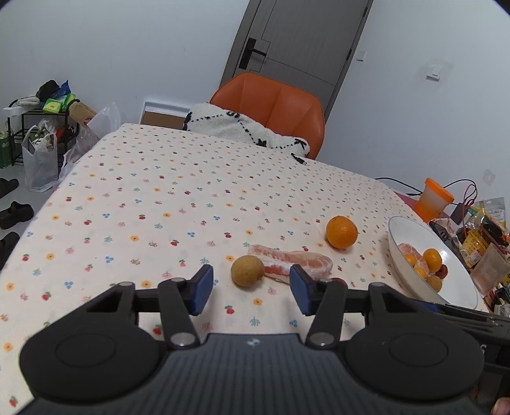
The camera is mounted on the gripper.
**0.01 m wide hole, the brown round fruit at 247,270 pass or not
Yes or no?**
No.

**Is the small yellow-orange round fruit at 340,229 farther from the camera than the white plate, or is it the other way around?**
The white plate.

